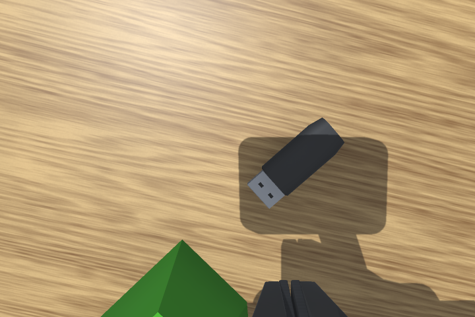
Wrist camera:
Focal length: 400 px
### Estimate the distance from the camera to the plug at pixel 296,162.
Its depth is about 16.4 cm.

### How far forward is the point at 344,89, measured from the fingertips along where the gripper points?
8.1 cm more.

### What's the camera's distance to the point at 423,77?
Estimated at 16.9 cm.

### Left or right of the claw is the point at 233,256?
It's left for the point at 233,256.

### On which side, left or right, of the fingers is the point at 344,89?
Should be right.

### Along the gripper's pointing direction, would the point at 233,256 lie beyond a 10 cm advance? True or false?
False

### How far left/right must the TCP travel to sit in line with the plug at pixel 296,162?
It's 1.0 cm right.

